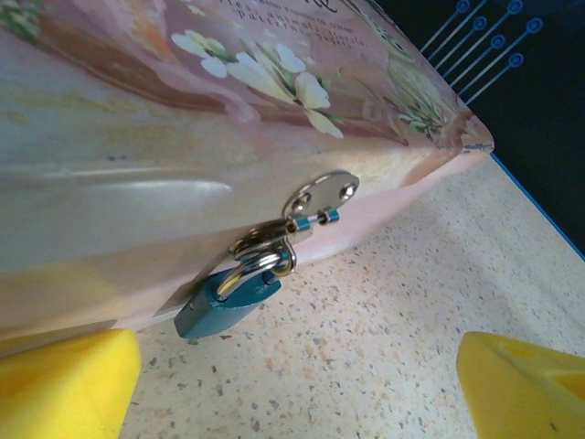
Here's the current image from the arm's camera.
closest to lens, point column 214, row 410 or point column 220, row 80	Point column 220, row 80.
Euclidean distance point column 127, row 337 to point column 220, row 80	6.5cm.
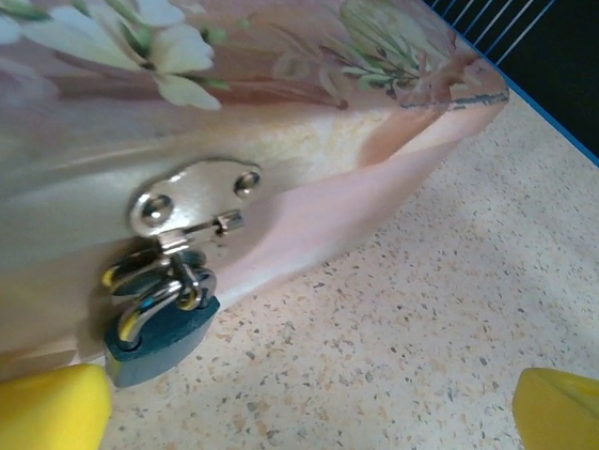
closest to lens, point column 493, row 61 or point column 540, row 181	Point column 540, row 181.
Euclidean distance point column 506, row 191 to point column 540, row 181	6.1cm.
